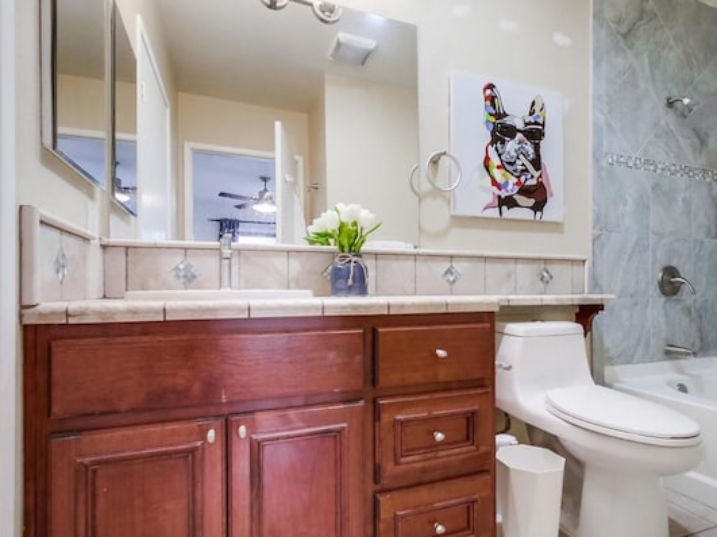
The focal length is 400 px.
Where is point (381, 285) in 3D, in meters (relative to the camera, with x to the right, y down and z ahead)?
(0.10, 0.07, 1.69)

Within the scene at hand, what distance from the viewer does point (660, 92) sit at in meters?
2.27

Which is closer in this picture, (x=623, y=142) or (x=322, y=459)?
(x=322, y=459)

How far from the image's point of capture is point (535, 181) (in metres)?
1.96

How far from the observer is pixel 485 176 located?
188 cm

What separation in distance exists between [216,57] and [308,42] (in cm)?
37

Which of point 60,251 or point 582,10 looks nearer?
point 60,251

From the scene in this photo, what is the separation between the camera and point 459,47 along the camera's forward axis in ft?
6.09

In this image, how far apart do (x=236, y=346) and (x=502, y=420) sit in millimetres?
1386

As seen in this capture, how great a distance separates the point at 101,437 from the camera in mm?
846

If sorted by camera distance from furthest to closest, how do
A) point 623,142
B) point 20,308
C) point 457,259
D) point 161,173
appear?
point 623,142 > point 457,259 > point 161,173 > point 20,308

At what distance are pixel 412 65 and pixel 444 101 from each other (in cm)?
21

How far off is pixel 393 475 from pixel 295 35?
1648mm

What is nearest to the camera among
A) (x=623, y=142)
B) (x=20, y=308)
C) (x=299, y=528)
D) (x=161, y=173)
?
(x=20, y=308)

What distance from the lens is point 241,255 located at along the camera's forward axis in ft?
5.00

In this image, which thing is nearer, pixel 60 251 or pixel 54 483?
pixel 54 483

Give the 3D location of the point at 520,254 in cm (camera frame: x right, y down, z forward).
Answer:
(79, -7, 192)

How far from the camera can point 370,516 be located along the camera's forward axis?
3.41 ft

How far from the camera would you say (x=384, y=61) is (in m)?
1.75

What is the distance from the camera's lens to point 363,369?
105cm

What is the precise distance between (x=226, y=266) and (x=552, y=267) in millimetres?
1566

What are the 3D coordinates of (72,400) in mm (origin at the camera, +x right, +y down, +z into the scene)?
(-563, 261, 829)

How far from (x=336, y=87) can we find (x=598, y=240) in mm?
1555
